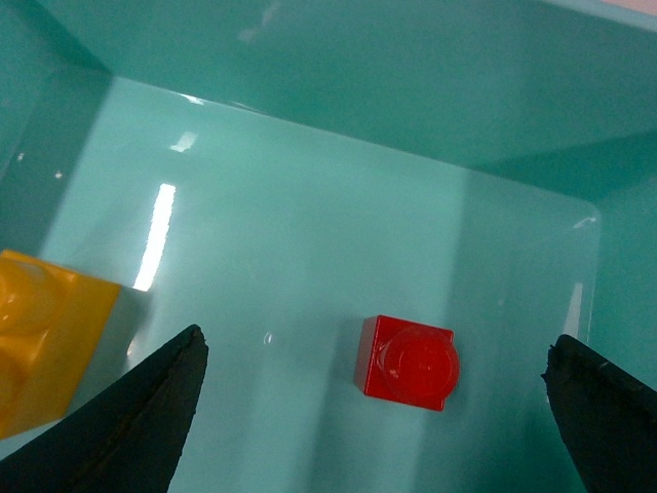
lateral gap from the gripper to the red block located at (408, 362) = right: 1.5 cm
the red block located at (408, 362) vertical displacement from end effector boresight, wrist camera = down: 2.8 cm
the red block located at (408, 362) forward distance from tips along the gripper's pointing direction = 2.5 cm
